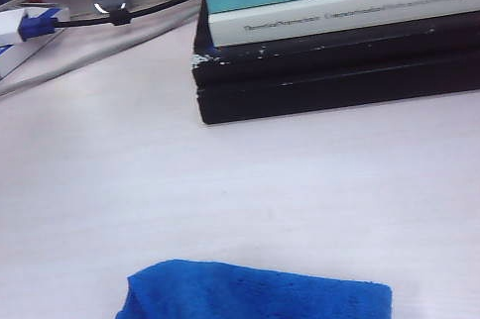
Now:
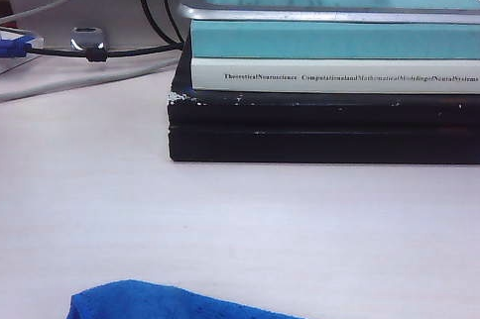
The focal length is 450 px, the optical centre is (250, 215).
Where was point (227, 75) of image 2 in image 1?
[247, 27]
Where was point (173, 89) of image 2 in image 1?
[195, 51]
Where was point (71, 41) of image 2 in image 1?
[95, 5]
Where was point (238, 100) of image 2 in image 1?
[261, 53]
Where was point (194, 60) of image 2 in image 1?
[212, 17]
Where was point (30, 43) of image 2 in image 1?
[56, 16]
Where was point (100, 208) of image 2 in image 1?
[144, 183]
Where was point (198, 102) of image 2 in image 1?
[221, 61]
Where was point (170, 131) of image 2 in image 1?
[198, 95]
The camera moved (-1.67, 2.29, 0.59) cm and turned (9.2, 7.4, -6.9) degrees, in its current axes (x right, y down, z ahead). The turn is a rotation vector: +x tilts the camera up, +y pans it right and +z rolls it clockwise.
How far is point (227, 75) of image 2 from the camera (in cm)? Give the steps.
Same point in image 1: (247, 27)
Lens distortion: small
With the camera's turn undone = (247, 27) rotated by (-9.2, -7.4, 6.9) degrees = (208, 104)
Shift in y = 104 − 75 = 29 px
Pixels from centre = 104 − 215 = -111 px
Depth = (focal length × move down − pixels from centre × move ahead) / shift = (450 × 2.29 − (-111) × 0.59) / 29 = (1030.5 − (-65.49)) / 29 = 1095.99 / 29 = 37.8 cm
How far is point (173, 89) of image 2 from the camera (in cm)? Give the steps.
Same point in image 1: (195, 51)
Lens distortion: small
With the camera's turn undone = (195, 51) rotated by (-9.2, -7.4, 6.9) degrees = (154, 118)
Shift in y = 118 − 89 = 29 px
Pixels from centre = 118 − 215 = -97 px
Depth = (focal length × move down − pixels from centre × move ahead) / shift = (450 × 2.29 − (-97) × 0.59) / 29 = (1030.5 − (-57.23)) / 29 = 1087.73 / 29 = 37.5 cm
